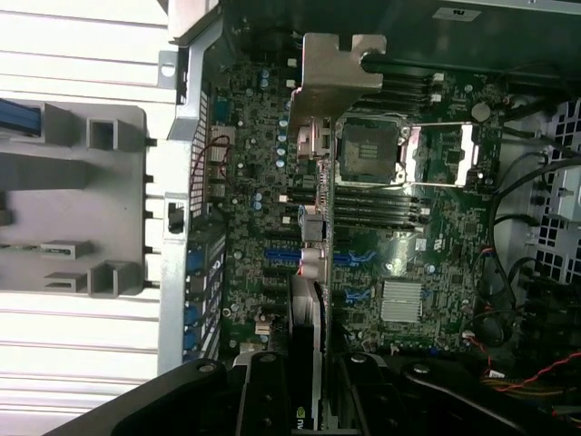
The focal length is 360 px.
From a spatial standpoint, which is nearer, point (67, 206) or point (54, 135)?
point (54, 135)

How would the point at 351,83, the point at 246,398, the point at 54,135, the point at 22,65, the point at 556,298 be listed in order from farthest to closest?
the point at 22,65 > the point at 54,135 > the point at 556,298 > the point at 351,83 > the point at 246,398

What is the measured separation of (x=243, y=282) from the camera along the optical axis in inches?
15.32

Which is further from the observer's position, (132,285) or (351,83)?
(132,285)

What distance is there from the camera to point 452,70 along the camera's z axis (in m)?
0.367

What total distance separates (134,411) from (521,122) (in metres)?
0.455

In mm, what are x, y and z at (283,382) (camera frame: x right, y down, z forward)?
(-2, 41, 91)

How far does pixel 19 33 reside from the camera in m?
0.373

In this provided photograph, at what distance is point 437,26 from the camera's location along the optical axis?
0.280 m

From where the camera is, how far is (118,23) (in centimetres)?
37.3

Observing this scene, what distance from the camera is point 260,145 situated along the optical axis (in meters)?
0.372

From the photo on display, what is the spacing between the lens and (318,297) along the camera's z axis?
141mm

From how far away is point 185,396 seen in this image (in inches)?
3.44

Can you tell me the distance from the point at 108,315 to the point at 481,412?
41.5cm

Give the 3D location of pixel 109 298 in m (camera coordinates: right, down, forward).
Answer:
(-0.186, 0.079, 0.367)

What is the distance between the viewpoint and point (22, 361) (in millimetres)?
410

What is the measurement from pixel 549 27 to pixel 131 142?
38.0 centimetres

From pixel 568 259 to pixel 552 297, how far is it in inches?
2.36

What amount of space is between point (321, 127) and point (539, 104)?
0.371 m

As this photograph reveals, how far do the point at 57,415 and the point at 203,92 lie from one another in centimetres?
40.7

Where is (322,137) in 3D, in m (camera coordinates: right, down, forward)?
(0.013, -0.032, 0.137)

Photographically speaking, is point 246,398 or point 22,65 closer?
point 246,398

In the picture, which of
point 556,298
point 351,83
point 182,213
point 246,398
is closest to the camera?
point 246,398
